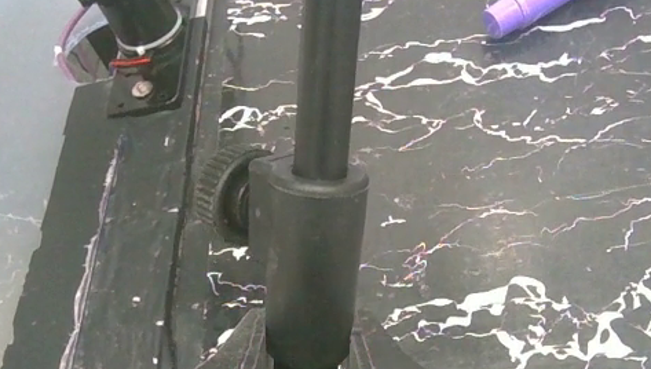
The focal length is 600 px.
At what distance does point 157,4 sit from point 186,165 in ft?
0.53

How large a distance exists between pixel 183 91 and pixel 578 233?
350mm

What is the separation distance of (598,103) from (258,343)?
382 mm

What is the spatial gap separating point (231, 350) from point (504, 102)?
1.240 ft

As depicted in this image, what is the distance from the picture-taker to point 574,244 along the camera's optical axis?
0.36m

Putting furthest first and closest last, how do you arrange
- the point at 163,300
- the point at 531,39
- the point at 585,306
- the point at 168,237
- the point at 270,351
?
1. the point at 531,39
2. the point at 168,237
3. the point at 163,300
4. the point at 585,306
5. the point at 270,351

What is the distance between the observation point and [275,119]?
49.2 cm

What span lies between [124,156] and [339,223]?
0.43 m

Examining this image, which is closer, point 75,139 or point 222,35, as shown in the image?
point 75,139

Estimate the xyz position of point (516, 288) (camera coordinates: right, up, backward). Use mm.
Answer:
(114, -62, -354)

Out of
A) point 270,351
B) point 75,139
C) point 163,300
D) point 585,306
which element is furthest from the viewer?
point 75,139

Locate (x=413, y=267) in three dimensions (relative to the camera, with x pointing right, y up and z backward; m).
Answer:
(0.056, -0.053, -0.378)

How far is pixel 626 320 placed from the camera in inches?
12.87

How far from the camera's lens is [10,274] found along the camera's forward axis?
0.45 meters

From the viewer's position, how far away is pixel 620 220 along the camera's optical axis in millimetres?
366

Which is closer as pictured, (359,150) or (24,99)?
(359,150)

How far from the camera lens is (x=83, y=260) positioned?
0.44 m

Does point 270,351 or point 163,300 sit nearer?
point 270,351

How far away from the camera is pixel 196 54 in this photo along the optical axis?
0.57 metres

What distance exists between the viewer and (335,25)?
0.331ft

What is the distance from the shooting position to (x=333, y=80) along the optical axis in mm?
104

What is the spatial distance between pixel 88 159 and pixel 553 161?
14.63 inches

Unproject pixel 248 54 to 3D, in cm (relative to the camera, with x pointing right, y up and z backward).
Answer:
(-7.0, 11.6, -55.3)
